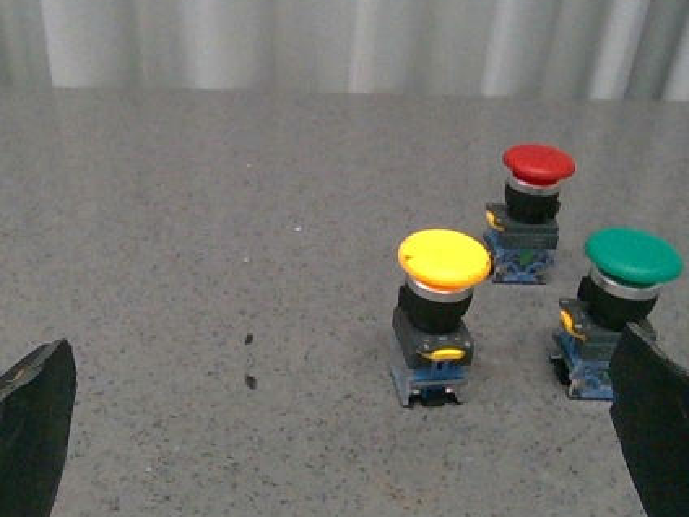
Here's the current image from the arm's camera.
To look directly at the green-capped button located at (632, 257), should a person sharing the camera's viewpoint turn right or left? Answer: Right
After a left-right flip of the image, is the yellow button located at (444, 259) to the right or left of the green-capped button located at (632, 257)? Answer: Right
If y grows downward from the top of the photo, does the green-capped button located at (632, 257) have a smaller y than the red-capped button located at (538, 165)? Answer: No
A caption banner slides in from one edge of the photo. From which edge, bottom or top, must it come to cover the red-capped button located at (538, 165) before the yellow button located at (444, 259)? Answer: Top
